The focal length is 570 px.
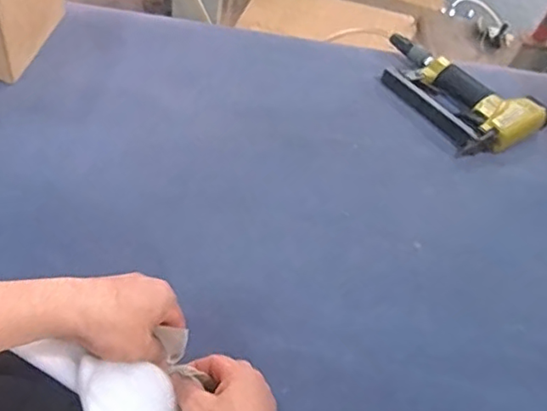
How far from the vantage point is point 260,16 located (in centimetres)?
177.5

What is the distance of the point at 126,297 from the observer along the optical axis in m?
0.460

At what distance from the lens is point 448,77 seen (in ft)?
2.907

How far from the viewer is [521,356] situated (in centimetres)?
64.4

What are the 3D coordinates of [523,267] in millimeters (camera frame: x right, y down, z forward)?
(281, 69, 714)

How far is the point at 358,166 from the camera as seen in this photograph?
30.64 inches

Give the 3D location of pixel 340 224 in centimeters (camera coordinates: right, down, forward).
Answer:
(7.7, 2.1, 71.7)

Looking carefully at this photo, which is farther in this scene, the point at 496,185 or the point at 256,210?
the point at 496,185

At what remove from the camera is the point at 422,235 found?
72.3cm

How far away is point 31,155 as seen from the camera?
686 mm

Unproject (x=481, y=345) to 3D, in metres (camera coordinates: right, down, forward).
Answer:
(0.210, 0.144, 0.643)

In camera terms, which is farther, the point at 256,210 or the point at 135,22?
the point at 135,22

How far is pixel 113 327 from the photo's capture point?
441mm

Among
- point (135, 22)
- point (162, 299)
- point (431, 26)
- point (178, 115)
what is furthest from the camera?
point (431, 26)

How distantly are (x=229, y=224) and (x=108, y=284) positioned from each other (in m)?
0.248

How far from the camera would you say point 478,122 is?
0.840 metres

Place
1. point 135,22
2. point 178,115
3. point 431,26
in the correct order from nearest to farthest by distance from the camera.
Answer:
point 178,115
point 135,22
point 431,26

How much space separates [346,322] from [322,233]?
115mm

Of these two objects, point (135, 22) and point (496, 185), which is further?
point (135, 22)

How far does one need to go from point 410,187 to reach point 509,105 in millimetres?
208

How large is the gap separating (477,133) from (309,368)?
1.405 feet

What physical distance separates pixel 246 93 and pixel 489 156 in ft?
1.119

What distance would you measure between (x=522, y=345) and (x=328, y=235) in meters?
0.227
